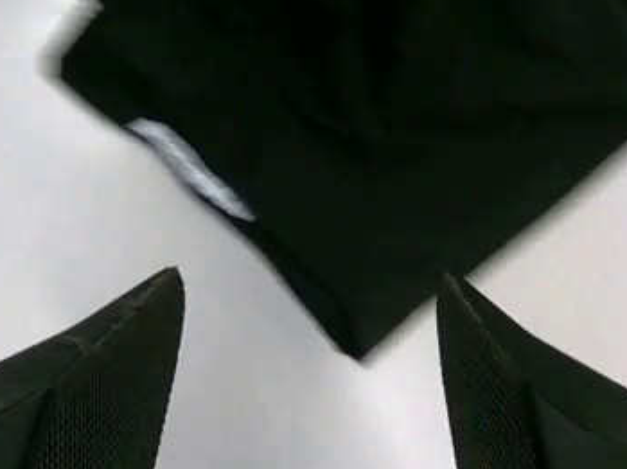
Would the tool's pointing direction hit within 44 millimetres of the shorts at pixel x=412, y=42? No
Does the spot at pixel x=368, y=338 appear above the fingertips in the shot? No.
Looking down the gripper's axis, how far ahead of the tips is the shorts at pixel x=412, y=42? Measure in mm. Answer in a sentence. The along-axis distance from the fingertips to the shorts at pixel x=412, y=42 works out to 187 millimetres.
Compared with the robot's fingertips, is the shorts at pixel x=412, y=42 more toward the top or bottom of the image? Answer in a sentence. The shorts at pixel x=412, y=42 is closer to the top edge than the robot's fingertips.
